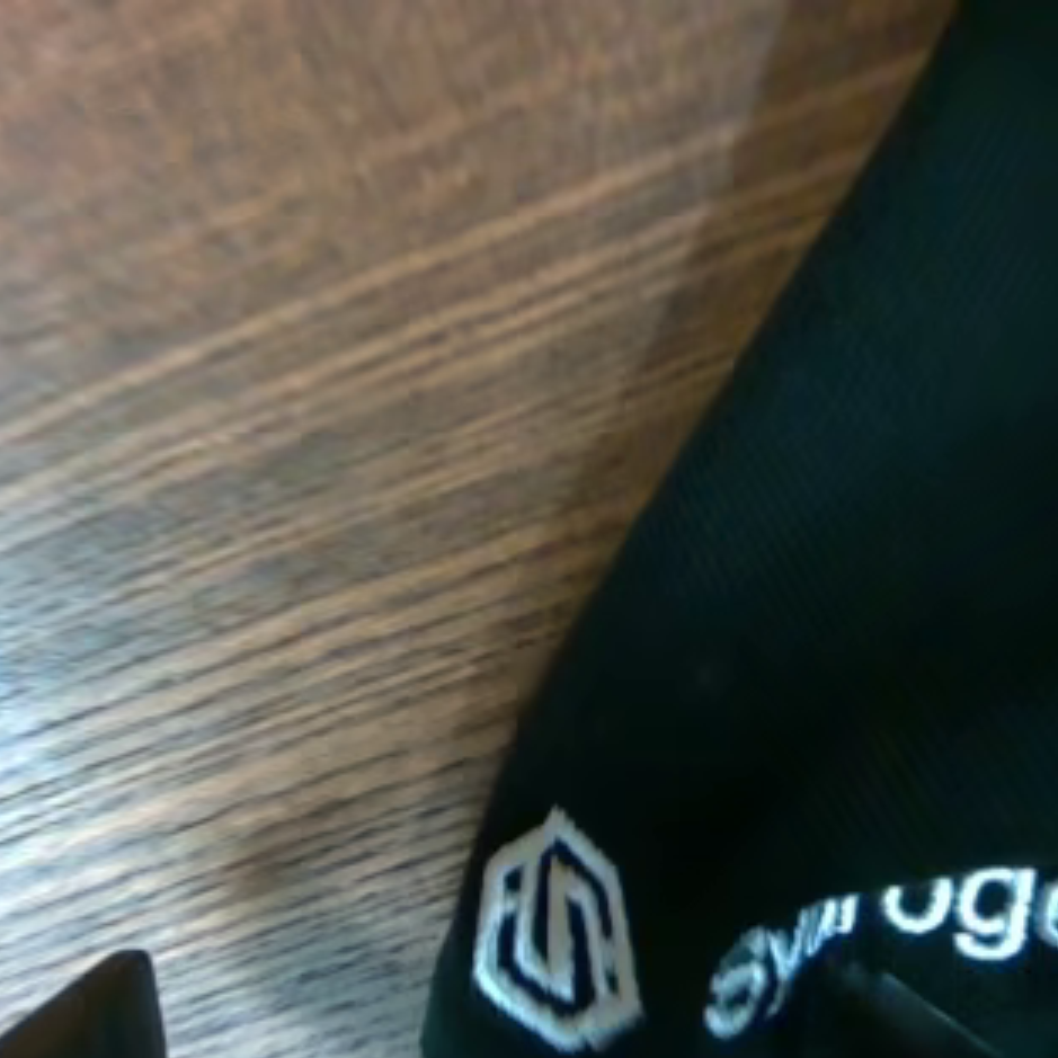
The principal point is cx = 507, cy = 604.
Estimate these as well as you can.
Estimate where the small white logo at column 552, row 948 is relative to the camera in 3D, returning x, y, z in m with axes x right, y up, z backward. [0.004, -0.028, -0.089]
